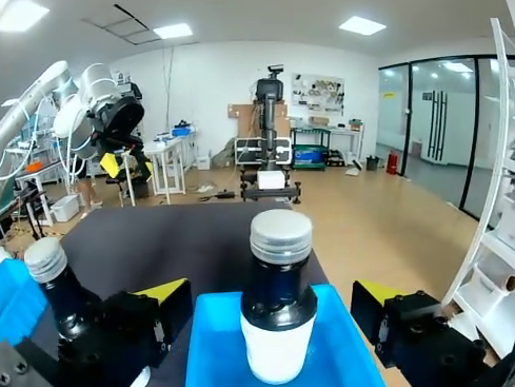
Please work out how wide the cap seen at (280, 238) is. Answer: 3.7 cm
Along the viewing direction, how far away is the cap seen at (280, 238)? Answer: The cap seen at (280, 238) sits about 12.9 cm away.
